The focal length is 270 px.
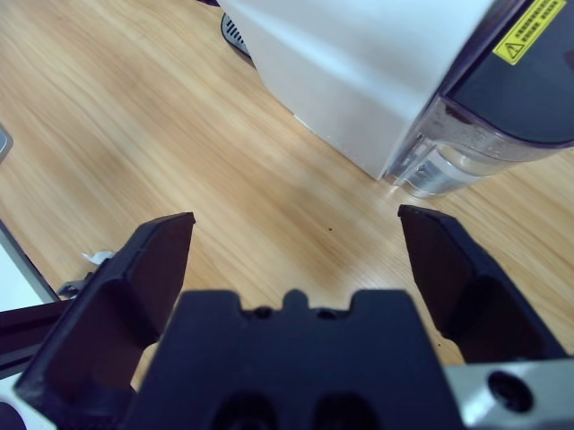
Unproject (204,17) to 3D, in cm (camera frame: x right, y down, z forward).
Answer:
(-11.9, -27.7, 34.7)

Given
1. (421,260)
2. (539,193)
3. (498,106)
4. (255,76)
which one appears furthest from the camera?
(255,76)

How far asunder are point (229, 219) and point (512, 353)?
11.39 inches

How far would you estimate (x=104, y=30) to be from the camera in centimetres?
37.1

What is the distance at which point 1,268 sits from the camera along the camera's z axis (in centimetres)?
37.4

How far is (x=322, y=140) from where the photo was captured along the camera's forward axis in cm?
30.7

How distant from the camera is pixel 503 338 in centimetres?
6.6

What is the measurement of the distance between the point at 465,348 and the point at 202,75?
1.269 feet

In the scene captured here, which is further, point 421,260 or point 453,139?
point 453,139

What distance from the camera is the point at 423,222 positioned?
0.325 feet

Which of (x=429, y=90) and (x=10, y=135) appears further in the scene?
(x=10, y=135)

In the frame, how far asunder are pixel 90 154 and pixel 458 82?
0.42 meters

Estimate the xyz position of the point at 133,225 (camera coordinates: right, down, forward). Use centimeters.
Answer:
(-20.5, -0.3, 33.9)

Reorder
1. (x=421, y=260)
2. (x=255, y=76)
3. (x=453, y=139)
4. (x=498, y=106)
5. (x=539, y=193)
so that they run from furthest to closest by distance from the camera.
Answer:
(x=255, y=76) > (x=539, y=193) > (x=453, y=139) > (x=498, y=106) > (x=421, y=260)

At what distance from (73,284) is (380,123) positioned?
1.205 ft

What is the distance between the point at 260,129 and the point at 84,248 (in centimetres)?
27.8

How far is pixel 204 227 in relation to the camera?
323mm

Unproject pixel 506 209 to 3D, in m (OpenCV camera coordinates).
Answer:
(0.217, -0.019, 0.271)

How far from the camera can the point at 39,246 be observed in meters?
0.36

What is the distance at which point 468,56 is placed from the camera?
12.4cm

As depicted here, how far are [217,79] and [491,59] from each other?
0.999ft

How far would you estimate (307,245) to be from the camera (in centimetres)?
30.1
